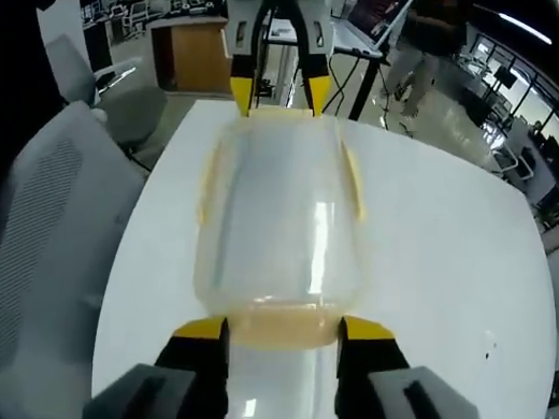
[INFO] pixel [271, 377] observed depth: 19.1 cm
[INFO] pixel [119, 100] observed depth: 89.4 cm
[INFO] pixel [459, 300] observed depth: 26.0 cm
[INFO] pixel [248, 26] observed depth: 15.1 cm
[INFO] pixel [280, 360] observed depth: 20.3 cm
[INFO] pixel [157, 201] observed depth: 28.8 cm
